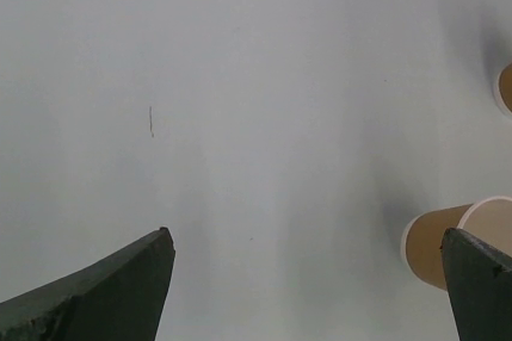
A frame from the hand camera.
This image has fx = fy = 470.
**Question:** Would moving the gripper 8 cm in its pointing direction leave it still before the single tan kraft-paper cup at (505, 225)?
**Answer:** yep

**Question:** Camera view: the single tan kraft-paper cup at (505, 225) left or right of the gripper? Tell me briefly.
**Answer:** Right for the single tan kraft-paper cup at (505, 225).

